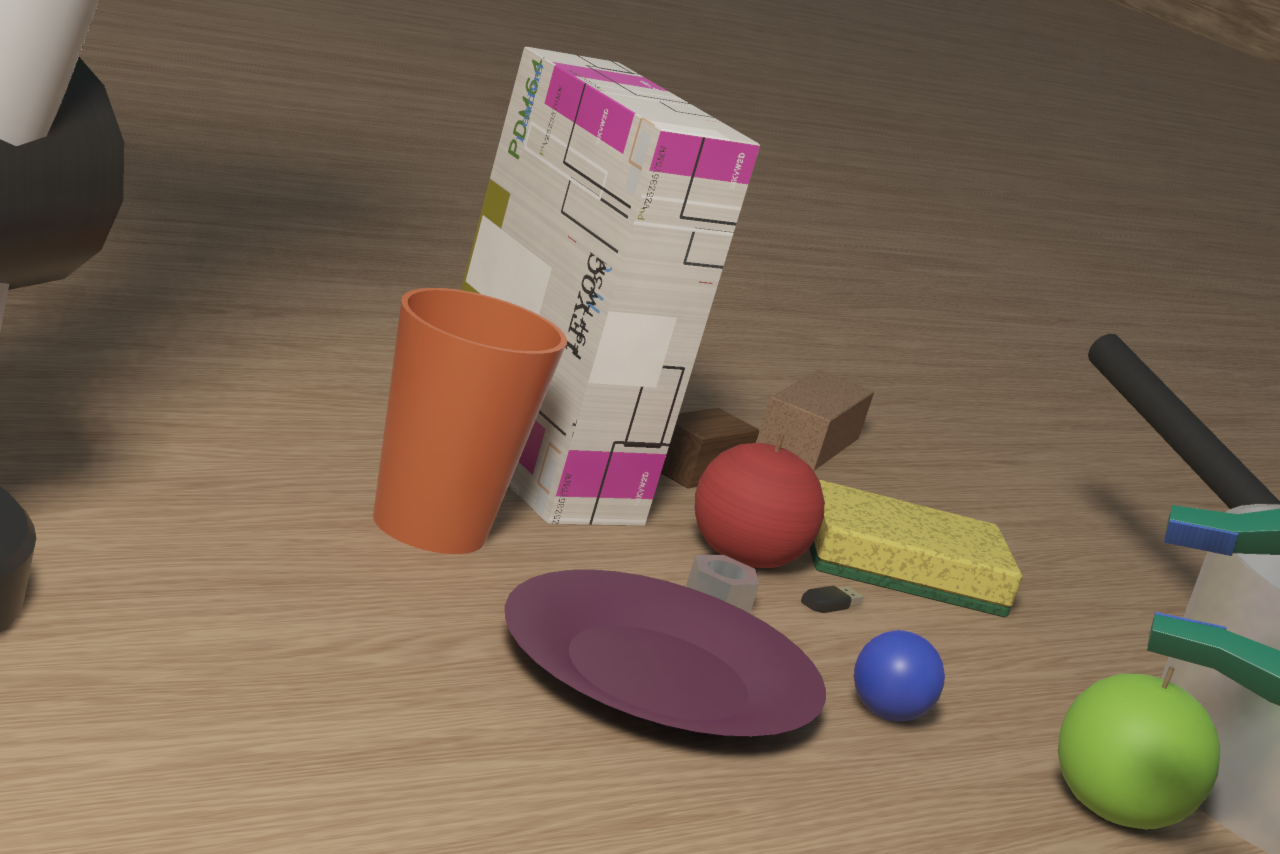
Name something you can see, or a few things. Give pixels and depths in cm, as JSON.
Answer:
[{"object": "ball", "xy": [899, 675], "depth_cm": 97.1}, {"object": "cup", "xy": [459, 414], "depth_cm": 99.7}]

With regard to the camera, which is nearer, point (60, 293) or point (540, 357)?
point (540, 357)

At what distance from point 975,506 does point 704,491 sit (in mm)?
281

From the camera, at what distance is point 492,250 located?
1.16 metres

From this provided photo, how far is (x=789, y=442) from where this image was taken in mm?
1301

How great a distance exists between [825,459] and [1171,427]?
0.24m

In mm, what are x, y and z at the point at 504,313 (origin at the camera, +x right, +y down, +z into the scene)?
(-68, -57, 1057)

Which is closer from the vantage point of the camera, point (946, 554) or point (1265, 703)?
point (1265, 703)

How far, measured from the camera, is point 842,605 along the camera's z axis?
110.1cm

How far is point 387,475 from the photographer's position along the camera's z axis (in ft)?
3.37

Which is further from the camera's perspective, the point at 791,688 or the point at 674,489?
the point at 674,489

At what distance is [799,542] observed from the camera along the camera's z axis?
1.10 meters

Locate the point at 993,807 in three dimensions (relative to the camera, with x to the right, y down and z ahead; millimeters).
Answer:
(158, 170, 940)

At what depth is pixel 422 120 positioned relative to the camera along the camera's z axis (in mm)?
1911

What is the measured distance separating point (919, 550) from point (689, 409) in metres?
0.25

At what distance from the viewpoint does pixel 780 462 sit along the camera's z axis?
43.42 inches

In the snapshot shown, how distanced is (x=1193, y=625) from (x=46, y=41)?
1.583 feet

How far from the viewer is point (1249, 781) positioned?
977 millimetres
